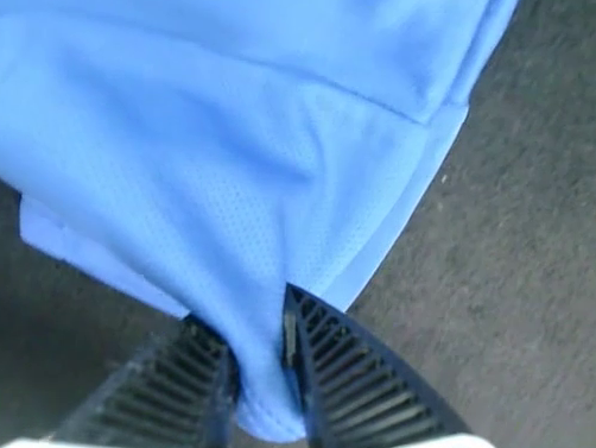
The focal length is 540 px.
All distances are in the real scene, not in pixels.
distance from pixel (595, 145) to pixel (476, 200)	1.7 in.
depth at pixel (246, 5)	6.0 in.
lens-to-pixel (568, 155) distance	7.3 in.
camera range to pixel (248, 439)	8.6 in.
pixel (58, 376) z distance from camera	8.1 in.
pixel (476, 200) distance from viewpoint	7.4 in.
